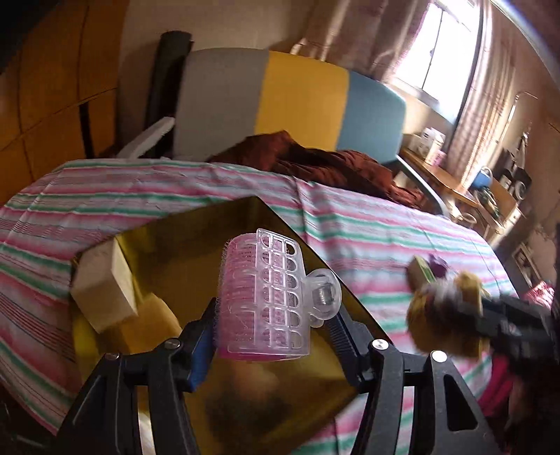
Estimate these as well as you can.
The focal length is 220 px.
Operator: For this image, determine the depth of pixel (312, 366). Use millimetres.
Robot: 203 millimetres
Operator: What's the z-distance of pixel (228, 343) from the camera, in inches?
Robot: 3.4 inches
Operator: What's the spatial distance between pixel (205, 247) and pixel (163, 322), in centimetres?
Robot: 13.4 centimetres
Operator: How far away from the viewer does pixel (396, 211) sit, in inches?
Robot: 19.6 inches
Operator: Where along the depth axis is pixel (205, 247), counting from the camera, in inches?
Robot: 11.3 inches
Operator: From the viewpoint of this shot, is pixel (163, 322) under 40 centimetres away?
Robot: Yep
